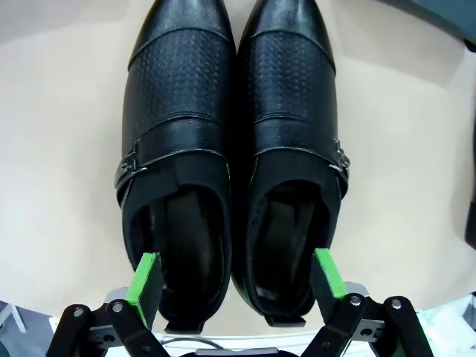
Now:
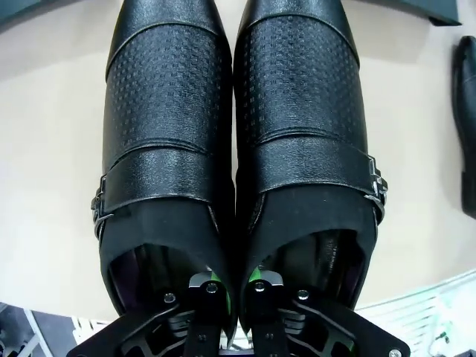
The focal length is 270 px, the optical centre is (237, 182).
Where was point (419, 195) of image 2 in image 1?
[429, 222]
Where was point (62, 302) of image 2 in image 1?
[42, 300]
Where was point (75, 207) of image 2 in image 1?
[61, 202]
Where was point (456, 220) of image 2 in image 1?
[460, 249]
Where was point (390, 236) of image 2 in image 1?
[395, 261]
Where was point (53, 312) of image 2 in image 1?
[32, 309]
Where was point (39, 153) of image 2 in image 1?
[23, 136]
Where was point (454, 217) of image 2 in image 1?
[455, 246]
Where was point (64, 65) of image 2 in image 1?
[61, 35]
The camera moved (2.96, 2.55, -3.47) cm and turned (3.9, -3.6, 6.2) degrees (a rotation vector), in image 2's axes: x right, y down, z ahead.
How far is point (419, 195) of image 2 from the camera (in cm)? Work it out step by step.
In image 1: (429, 222)
Lens distortion: too large to triangulate
Depth ≈ 29.5 cm
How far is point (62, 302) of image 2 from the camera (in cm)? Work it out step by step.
In image 1: (42, 300)
Lens distortion: too large to triangulate
Depth ≈ 28.5 cm
